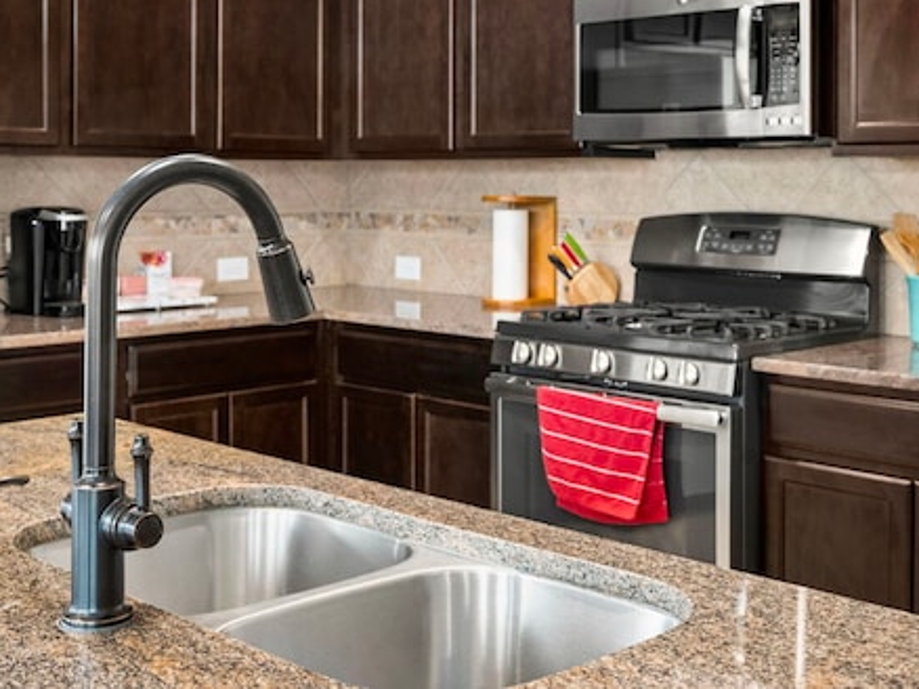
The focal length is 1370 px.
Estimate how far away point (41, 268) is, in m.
3.945
